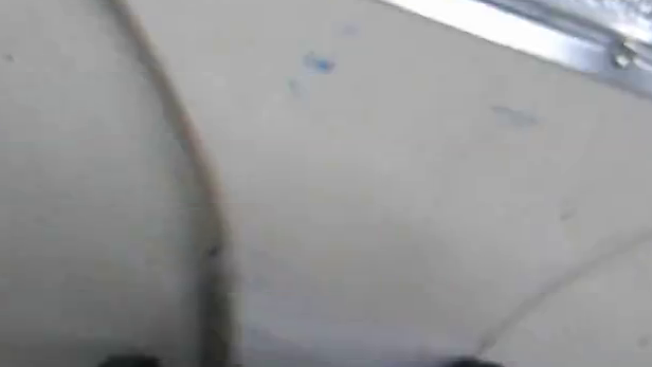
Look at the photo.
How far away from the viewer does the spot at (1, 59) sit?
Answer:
10.8 centimeters.
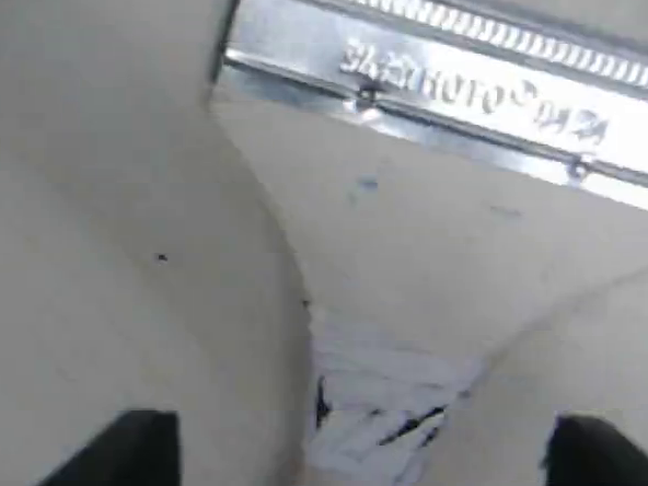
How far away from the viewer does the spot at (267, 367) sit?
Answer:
18.4 centimeters.
